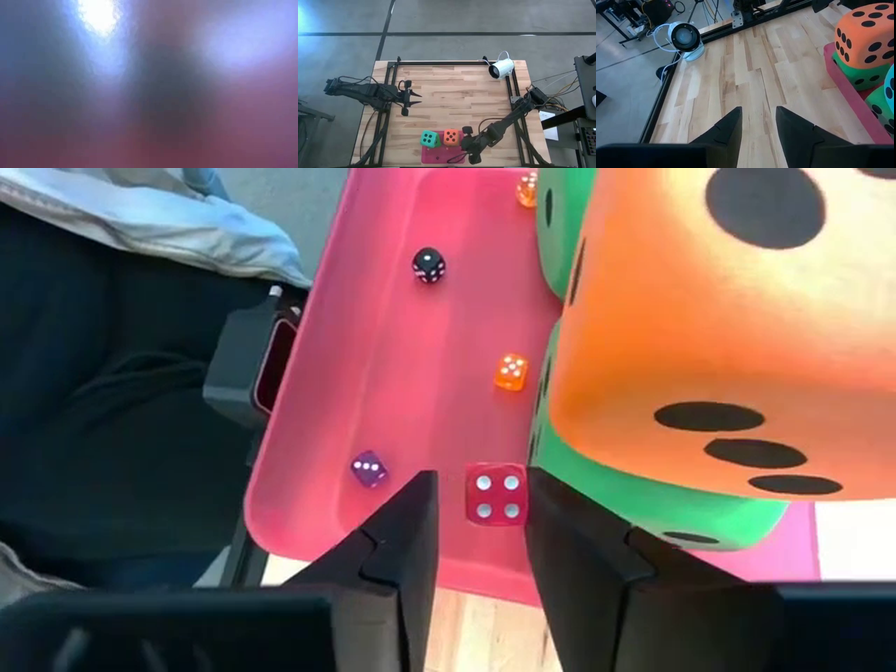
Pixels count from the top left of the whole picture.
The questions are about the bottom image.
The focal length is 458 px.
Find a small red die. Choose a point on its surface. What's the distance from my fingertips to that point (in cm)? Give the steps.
Where the fingertips would meet: at (489, 495), depth: about 10.9 cm
Small red die: at (494, 495), depth: about 10.5 cm
Ahead = object depth - fingertip depth = 10.5 - 10.9 = -0.4 cm
Right of the fingertips: about 0.1 cm
Down from the fingertips: about -0.1 cm
Straight-line distance = sqrt(ahead^2 + right^2 + down^2) = sqrt((-0.4)^2 + 0.1^2 + (-0.1)^2) = 0.4 cm
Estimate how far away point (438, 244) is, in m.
0.26
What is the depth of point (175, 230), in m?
0.46
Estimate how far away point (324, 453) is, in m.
0.21
